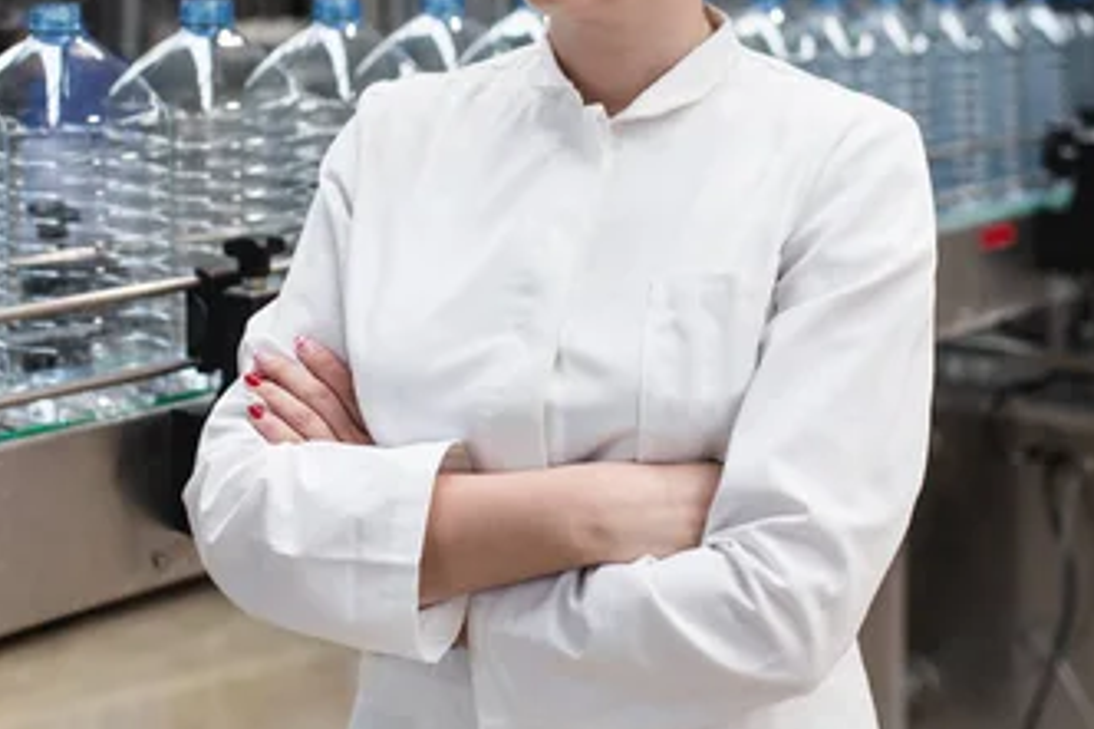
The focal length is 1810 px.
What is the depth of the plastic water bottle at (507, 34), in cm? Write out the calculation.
Edges: (463, 65), (534, 11)
Physical size ≈ 10.3 cm
Size in the image = √((534 − 463)² + (65 − 11)²) = 89 px
Depth = focal length × physical size ÷ size in the image = 1810 × 10.3 ÷ 89 = 209.5 cm
